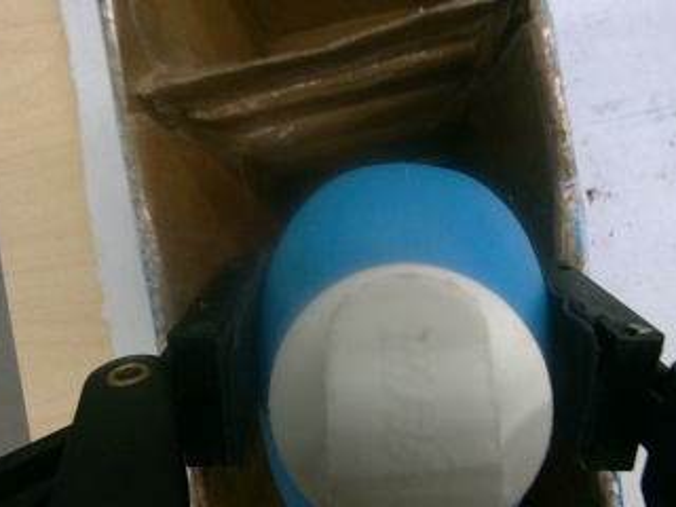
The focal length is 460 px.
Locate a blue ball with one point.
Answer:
[406,360]

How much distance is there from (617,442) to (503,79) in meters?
0.09

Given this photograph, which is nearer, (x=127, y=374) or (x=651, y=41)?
(x=127, y=374)

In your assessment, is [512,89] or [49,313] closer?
[512,89]

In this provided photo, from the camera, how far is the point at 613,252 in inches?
10.03

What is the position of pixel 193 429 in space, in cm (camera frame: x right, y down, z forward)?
(-2.4, 2.9, 7.5)

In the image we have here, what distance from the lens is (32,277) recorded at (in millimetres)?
324

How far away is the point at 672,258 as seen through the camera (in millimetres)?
251

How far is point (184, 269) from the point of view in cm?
12.7

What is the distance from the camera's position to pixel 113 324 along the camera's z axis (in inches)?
11.78

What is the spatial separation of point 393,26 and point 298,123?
0.07m

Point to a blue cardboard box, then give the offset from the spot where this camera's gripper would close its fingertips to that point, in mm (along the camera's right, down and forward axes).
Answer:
(522, 138), offset (36, -37, 4)

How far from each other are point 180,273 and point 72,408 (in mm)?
264

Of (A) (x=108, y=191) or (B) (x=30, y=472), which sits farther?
(A) (x=108, y=191)

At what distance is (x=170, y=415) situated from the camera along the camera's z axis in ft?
0.21

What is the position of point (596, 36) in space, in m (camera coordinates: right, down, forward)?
(0.148, -0.124, 0.258)

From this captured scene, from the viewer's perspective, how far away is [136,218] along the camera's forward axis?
116 mm

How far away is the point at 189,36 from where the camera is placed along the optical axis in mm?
158

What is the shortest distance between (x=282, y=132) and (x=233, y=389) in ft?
0.41
